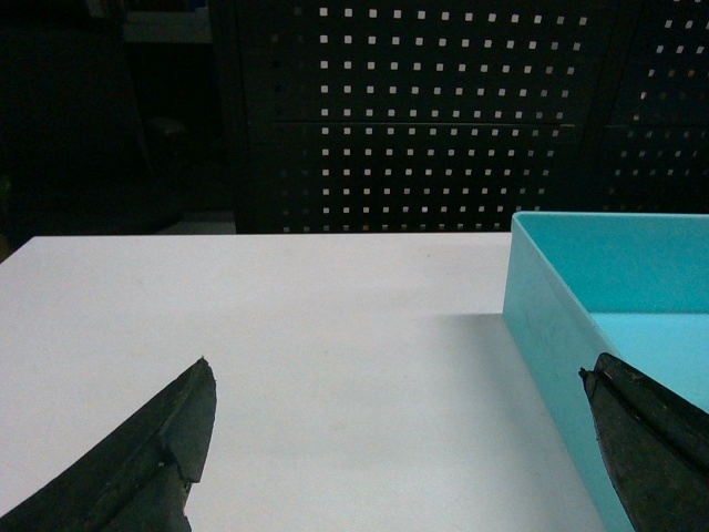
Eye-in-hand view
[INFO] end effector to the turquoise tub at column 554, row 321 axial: 17.4 centimetres.
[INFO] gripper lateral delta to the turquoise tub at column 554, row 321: Right: 12.4 centimetres.
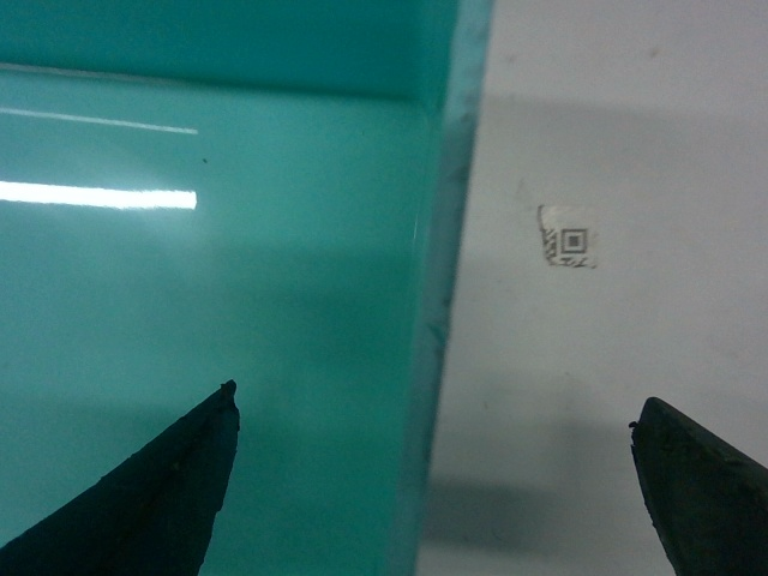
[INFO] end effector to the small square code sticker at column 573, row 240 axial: 6.4 centimetres.
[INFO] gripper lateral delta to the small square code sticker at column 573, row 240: Right: 4.7 centimetres.
